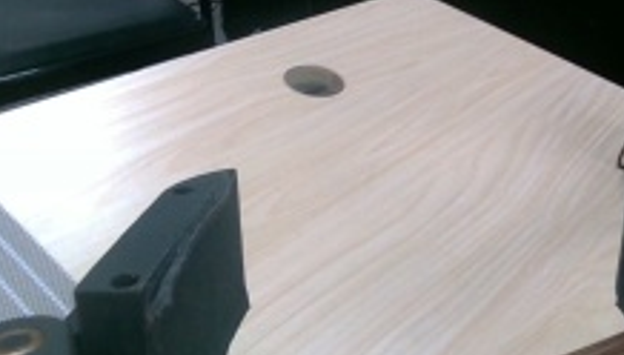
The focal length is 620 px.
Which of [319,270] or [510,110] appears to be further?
[510,110]

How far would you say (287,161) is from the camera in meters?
0.418

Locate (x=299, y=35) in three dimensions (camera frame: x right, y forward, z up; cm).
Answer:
(-1.0, 56.5, 12.8)

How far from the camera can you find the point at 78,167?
388 millimetres

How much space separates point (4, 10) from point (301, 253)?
0.841m

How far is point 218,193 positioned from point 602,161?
1.475ft

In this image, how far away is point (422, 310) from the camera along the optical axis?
0.331m

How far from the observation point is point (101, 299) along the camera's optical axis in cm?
6.7

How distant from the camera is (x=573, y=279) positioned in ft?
1.189

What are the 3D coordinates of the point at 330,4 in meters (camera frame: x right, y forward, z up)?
(0.053, 1.667, 0.465)

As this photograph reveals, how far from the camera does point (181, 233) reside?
7.9 centimetres

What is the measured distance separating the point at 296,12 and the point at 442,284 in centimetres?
145.4

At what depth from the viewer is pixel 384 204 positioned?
395mm

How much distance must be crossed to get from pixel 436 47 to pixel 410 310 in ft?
1.088

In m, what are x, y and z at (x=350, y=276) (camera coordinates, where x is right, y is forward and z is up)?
(0.022, 0.344, -0.055)

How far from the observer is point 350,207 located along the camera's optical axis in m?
0.389

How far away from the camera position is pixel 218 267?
86mm

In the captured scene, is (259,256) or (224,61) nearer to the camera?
(259,256)

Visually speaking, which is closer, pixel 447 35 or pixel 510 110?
pixel 510 110

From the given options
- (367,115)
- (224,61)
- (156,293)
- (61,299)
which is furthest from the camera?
(224,61)

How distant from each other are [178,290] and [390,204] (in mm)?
328

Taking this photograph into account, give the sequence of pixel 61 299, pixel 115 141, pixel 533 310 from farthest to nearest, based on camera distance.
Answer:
pixel 115 141 > pixel 533 310 > pixel 61 299
